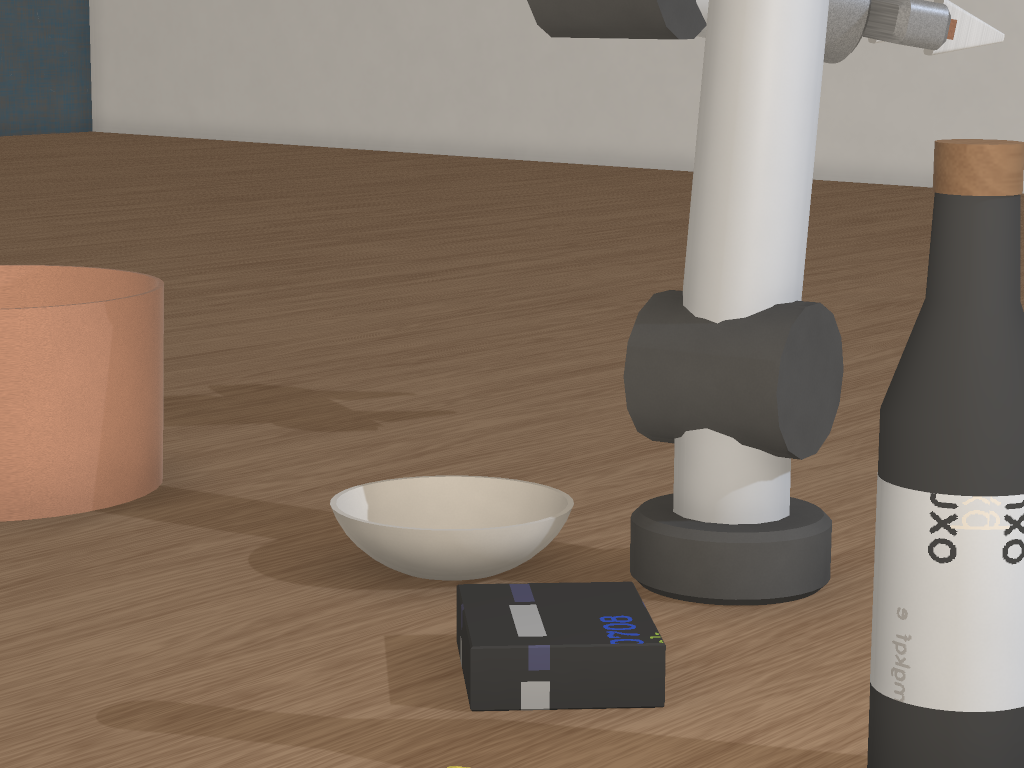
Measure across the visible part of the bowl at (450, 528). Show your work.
True span ≈ 10.5 cm
Endpoints: (342, 528), (561, 528)
Apparent span = 561 - 342 = 219 px
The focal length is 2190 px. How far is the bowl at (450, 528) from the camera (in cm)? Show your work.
Depth = focal length · true span / apparent span = 2190 · 10.5 / 219 = 105.0 cm
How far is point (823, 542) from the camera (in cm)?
103.3
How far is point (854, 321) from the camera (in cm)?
192.6
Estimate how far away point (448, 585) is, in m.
1.051
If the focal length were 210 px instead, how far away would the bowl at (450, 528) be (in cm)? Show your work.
Depth = focal length · true span / apparent span = 210 · 10.5 / 219 = 10.1 cm
